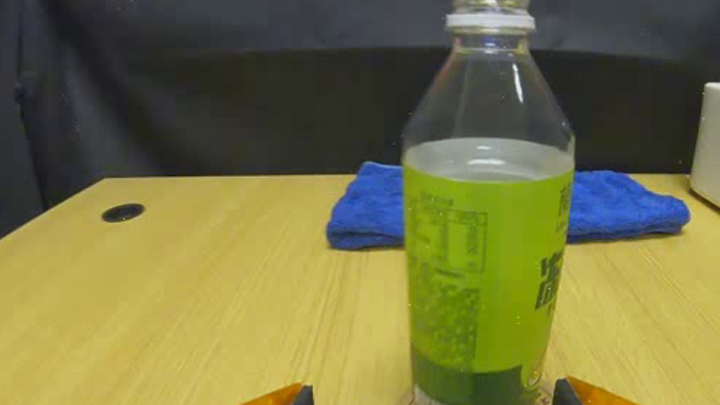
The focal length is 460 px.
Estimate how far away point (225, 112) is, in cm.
53.4
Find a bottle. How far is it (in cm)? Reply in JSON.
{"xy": [484, 130], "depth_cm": 12.8}
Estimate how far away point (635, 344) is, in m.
0.236
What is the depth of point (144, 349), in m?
0.220
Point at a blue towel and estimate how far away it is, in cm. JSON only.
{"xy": [620, 210], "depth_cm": 38.5}
